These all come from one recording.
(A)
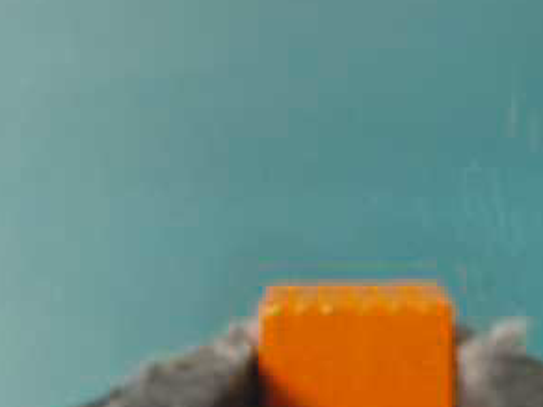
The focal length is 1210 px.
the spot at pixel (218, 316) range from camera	13 inches
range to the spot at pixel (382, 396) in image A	5 inches
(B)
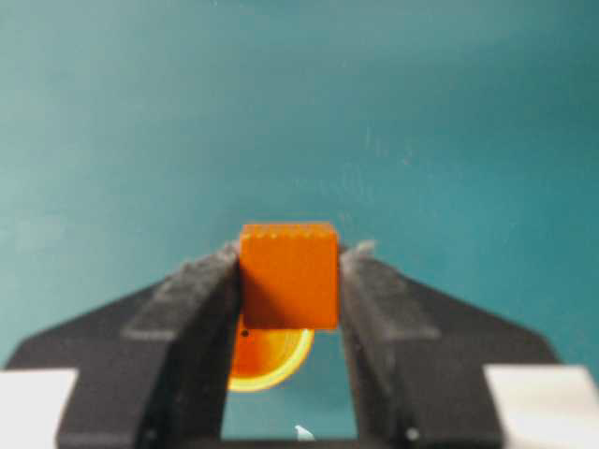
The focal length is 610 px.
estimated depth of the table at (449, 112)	14 inches
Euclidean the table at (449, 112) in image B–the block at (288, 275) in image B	9 inches
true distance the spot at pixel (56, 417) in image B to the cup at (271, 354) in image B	9 inches
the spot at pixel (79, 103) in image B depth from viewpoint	13 inches
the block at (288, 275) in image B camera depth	5 inches
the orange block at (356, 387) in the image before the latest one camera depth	5 inches
